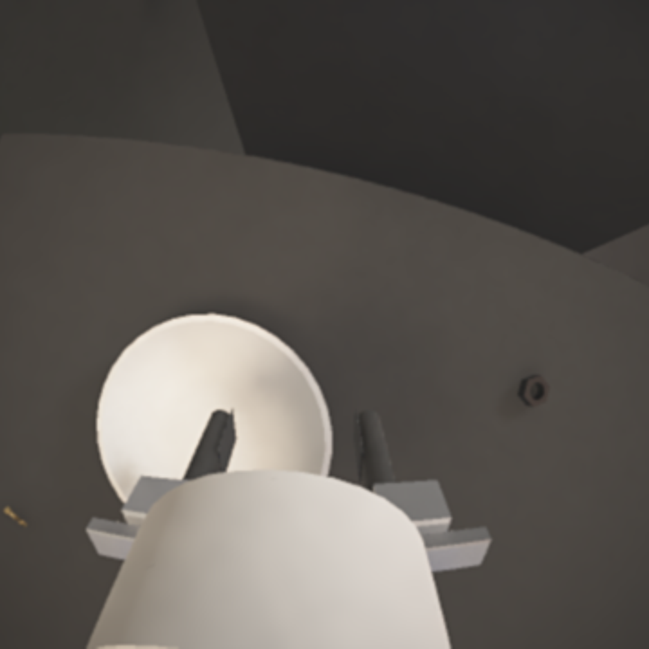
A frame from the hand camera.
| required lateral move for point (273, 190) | Left. |
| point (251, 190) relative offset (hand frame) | Left by 1 inch, then up by 4 inches, then forward by 4 inches. |
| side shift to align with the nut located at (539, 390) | Right by 5 inches. |
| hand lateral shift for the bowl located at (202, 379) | Left by 2 inches. |
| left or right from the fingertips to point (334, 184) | Right. |
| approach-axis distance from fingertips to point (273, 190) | 4 inches. |
